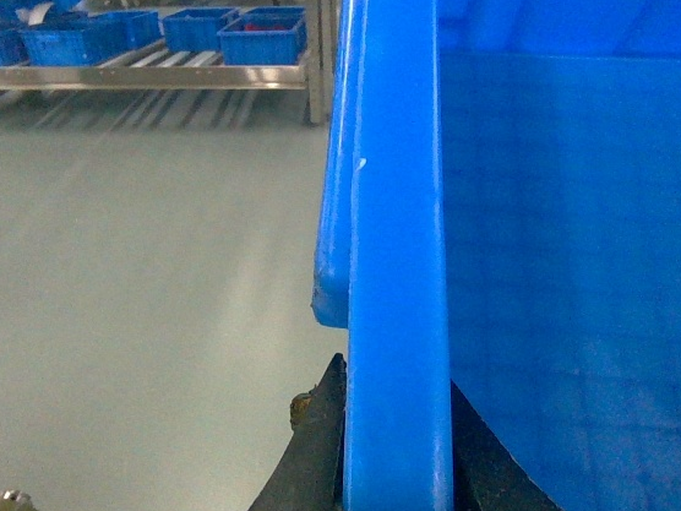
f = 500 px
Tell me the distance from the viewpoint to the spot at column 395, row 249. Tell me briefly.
0.077 metres from the camera.
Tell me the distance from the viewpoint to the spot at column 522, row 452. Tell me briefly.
0.214 metres from the camera.
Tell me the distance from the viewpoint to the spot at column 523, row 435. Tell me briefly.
0.217 metres from the camera.
